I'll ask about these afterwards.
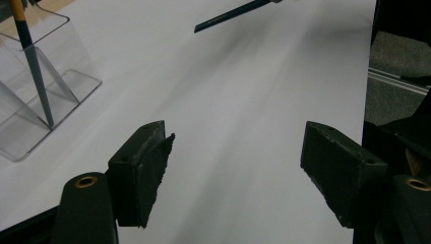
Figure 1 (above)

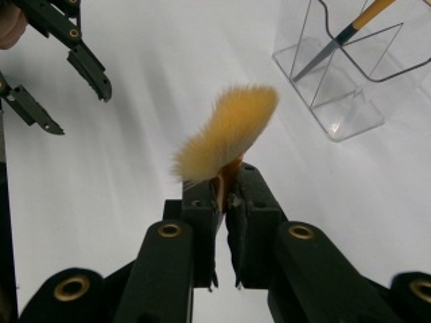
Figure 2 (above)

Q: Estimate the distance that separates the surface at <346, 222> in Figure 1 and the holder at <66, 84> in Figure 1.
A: approximately 271 millimetres
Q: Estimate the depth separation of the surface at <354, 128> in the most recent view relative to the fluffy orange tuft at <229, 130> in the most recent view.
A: approximately 187 millimetres
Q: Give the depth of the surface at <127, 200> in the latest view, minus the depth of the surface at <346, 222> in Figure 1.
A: 199 millimetres
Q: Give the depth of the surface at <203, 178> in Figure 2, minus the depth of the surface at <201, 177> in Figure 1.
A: -129 millimetres
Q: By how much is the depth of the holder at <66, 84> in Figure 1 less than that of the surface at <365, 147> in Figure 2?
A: 50 millimetres
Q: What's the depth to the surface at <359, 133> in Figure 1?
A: approximately 252 millimetres
